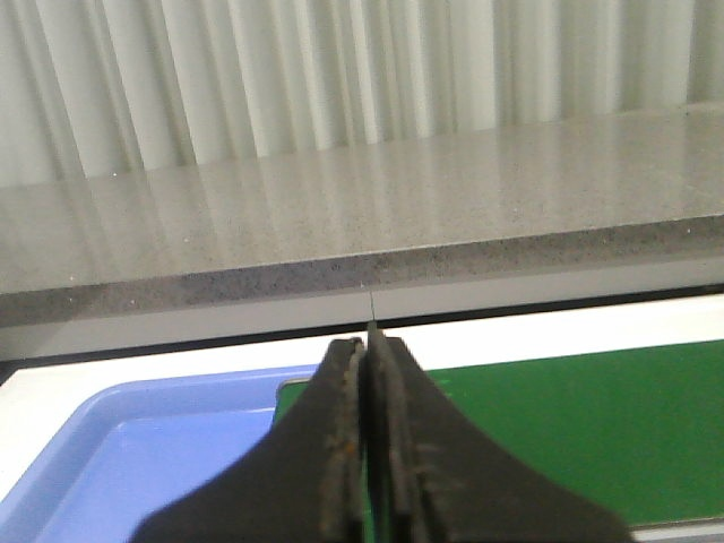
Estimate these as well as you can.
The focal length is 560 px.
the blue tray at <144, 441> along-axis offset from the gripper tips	29.8 cm.
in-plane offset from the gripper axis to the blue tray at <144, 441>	18.2 cm to the left / 25.1 cm down.
